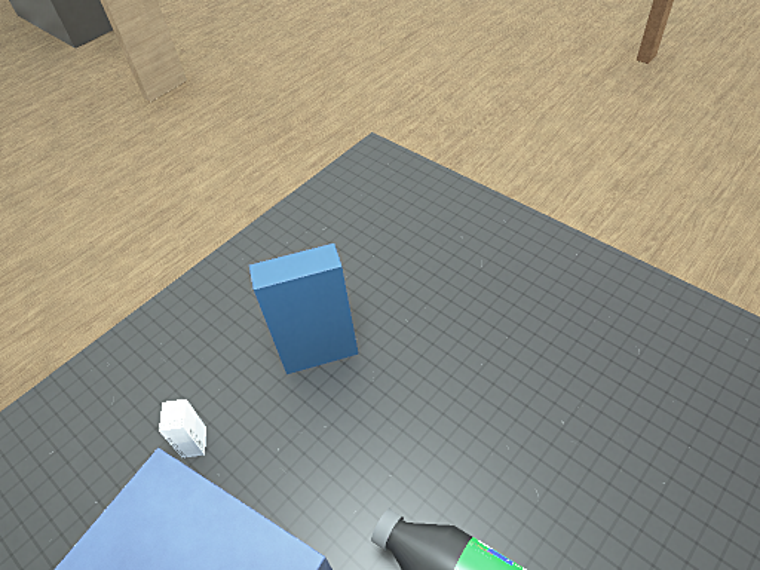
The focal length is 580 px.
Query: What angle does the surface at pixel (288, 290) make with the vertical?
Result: roughly 0 degrees
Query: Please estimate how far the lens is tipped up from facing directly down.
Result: roughly 39 degrees
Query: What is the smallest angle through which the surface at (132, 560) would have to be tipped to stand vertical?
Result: roughly 90 degrees
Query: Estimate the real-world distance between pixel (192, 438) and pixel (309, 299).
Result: roughly 17.1 cm
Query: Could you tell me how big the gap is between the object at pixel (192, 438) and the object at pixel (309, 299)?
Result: roughly 9.6 cm
